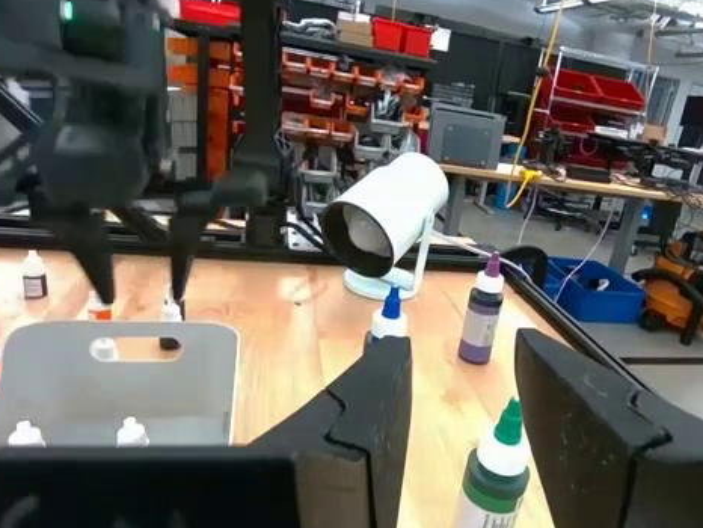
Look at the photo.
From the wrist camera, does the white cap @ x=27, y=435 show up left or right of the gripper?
Left

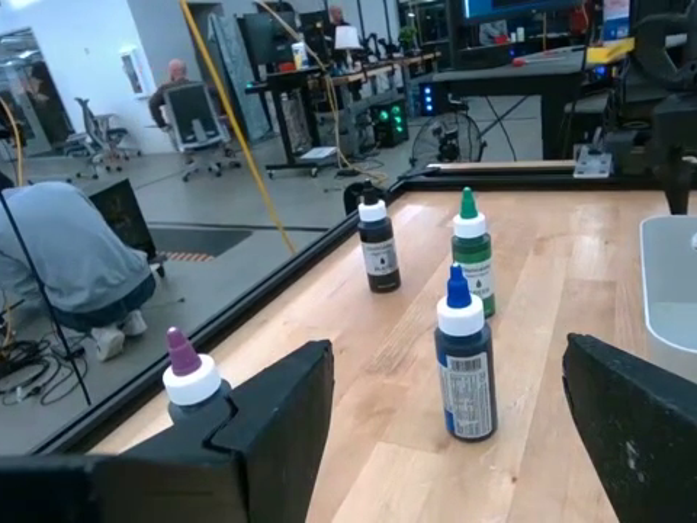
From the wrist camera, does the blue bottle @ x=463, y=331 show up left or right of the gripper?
Right

